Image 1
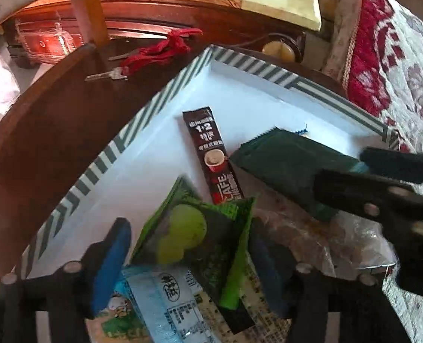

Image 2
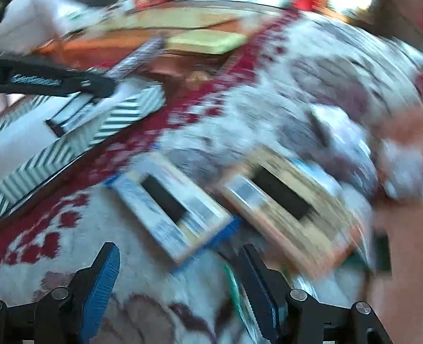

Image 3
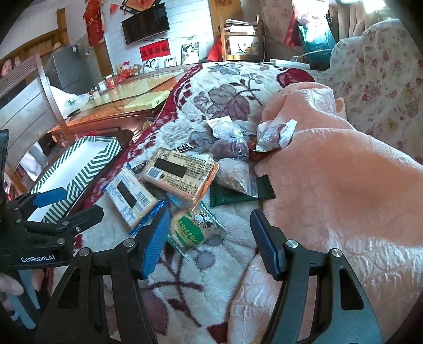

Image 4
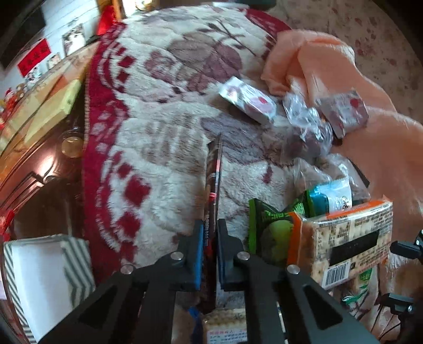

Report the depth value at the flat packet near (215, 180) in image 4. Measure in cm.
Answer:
12.9
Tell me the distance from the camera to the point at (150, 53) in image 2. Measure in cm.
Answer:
22.4
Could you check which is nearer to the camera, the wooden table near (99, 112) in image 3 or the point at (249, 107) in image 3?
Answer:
point at (249, 107) in image 3
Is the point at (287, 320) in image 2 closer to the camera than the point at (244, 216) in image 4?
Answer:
yes
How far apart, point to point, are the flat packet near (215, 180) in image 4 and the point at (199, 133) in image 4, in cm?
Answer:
7.4
